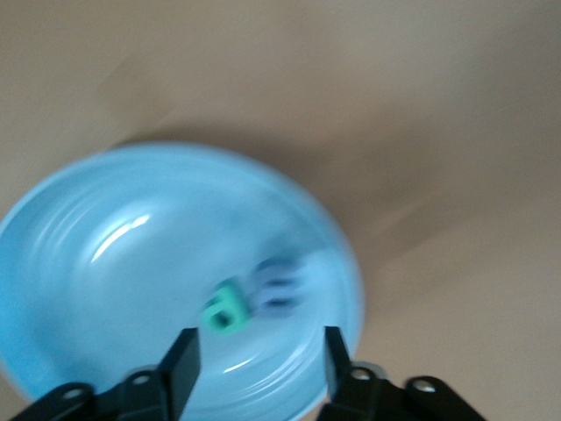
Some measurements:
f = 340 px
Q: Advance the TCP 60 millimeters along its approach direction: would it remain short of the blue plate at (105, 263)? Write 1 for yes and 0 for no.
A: 0
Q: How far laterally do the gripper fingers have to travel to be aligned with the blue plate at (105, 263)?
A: 0.089 meters left.
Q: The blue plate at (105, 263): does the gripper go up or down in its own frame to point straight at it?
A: Up.
